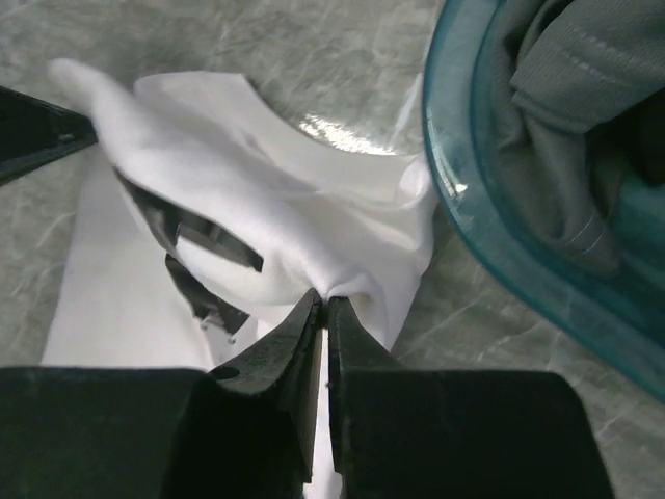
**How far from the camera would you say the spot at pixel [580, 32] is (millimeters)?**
113 mm.

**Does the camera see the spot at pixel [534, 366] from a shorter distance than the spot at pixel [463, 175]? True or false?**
False.

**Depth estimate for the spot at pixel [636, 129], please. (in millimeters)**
161 mm.

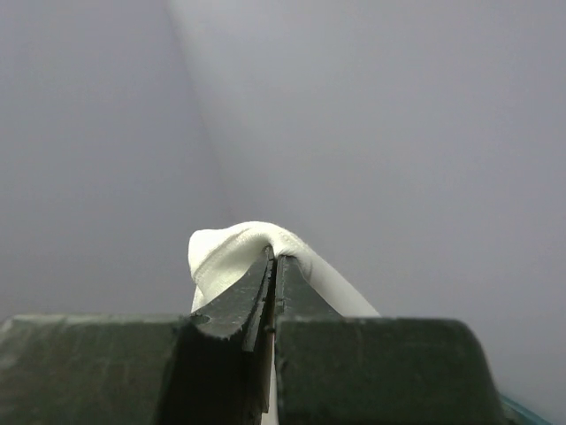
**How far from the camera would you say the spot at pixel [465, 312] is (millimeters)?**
588 mm.

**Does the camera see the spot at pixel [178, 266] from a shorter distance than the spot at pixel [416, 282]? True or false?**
False.

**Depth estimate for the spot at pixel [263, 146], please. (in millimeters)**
759 mm.

